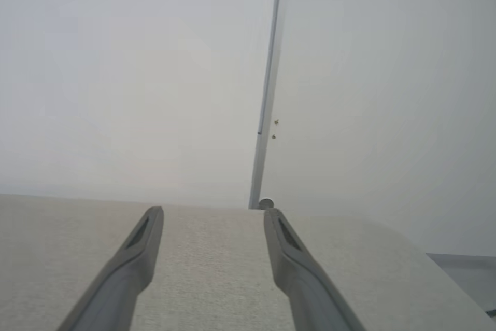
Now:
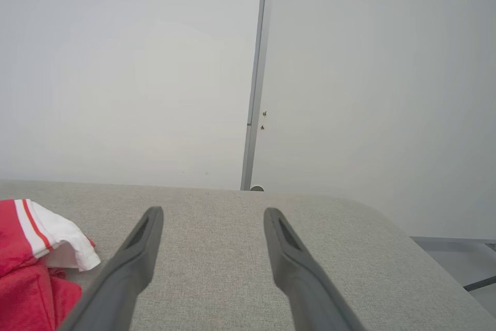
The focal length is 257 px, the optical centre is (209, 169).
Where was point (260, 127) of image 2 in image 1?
[272, 137]
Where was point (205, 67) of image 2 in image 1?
[212, 71]
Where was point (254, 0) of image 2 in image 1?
out of view
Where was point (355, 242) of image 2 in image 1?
[385, 283]
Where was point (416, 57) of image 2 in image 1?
[445, 62]
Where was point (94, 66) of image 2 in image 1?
[91, 70]
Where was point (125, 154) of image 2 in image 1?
[124, 165]
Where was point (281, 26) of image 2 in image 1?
[296, 27]
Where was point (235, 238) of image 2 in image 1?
[244, 279]
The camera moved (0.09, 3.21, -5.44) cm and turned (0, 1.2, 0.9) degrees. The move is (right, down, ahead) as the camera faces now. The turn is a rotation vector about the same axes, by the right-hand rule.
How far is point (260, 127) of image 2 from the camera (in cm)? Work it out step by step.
In image 1: (272, 137)
Lens distortion: small
With the camera's turn undone = (272, 137) rotated by (0, -1.2, -0.9) degrees = (266, 136)
Shift in y = 136 - 127 = 9 px, too small to triangulate
Depth ≈ 71.5 cm
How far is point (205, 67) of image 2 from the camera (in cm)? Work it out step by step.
In image 1: (212, 71)
Lens distortion: small
With the camera's turn undone = (212, 71) rotated by (0, -1.2, -0.9) degrees = (205, 71)
Shift in y = 71 - 67 = 4 px, too small to triangulate
Depth ≈ 59.4 cm
